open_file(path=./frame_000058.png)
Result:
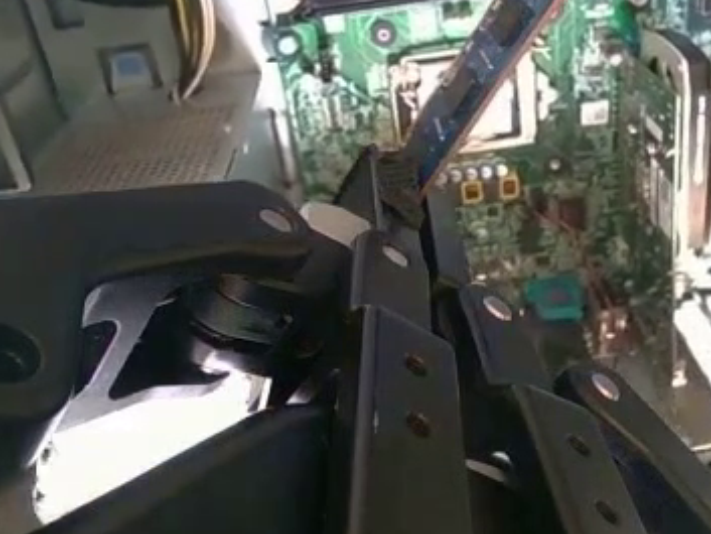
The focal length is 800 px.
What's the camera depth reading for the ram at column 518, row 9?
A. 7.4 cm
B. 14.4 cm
B

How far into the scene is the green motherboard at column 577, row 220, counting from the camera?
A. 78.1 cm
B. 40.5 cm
B

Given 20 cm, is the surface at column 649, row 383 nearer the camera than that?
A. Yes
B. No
B

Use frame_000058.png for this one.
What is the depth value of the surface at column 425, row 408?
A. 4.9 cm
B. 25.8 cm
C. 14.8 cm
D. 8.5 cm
D

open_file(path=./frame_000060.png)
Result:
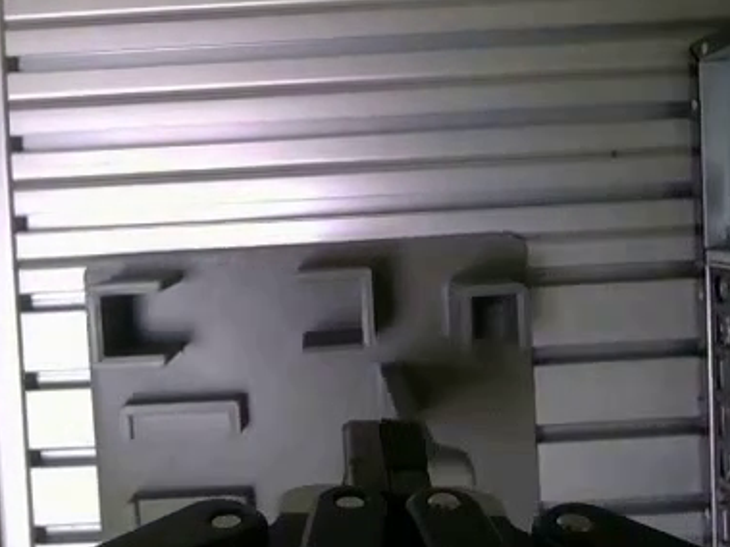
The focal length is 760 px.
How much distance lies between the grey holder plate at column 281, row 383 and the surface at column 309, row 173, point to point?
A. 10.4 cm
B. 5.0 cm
A

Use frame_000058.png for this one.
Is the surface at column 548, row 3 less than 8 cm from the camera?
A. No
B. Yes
A

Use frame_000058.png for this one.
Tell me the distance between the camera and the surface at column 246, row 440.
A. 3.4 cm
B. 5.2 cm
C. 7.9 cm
C

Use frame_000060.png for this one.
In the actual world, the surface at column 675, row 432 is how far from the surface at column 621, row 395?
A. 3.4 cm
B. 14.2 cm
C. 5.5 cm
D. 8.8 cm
A

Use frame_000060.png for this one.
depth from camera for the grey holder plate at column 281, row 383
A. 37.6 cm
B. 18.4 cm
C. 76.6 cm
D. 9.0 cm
A

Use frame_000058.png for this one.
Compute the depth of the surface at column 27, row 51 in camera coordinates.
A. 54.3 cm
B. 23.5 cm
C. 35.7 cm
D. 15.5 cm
C

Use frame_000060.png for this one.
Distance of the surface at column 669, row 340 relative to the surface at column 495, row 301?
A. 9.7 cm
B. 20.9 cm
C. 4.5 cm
A

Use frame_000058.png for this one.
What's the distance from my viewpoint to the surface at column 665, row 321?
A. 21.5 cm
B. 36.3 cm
B

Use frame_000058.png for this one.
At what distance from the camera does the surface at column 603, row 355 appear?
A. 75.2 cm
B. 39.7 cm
B

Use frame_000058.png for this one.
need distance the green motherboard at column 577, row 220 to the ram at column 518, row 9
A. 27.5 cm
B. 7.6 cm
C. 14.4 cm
A

